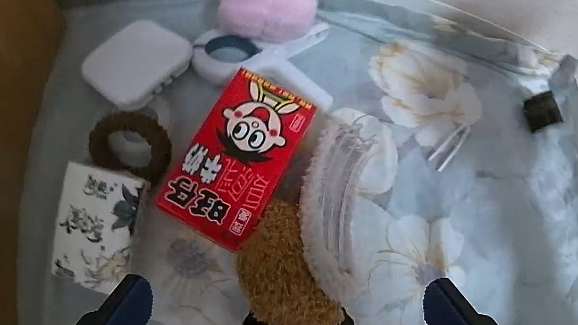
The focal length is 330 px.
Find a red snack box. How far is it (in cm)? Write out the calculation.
Position in the image: (235, 157)
Edge pixels: (195, 133), (279, 182)
Apparent size = √((279 − 195)² + (182 − 133)²) = 97 px
Actual size ≈ 4.8 cm
Depth = focal length × actual size / apparent size = 330 × 4.8 / 97 = 16.3 cm
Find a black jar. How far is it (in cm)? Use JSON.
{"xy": [543, 111], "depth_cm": 21.1}
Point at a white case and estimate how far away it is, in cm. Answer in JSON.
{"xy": [135, 65], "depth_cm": 15.8}
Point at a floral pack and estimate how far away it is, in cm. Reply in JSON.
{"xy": [94, 231], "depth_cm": 13.7}
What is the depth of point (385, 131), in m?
0.190
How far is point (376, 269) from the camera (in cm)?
17.5
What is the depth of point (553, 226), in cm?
20.9
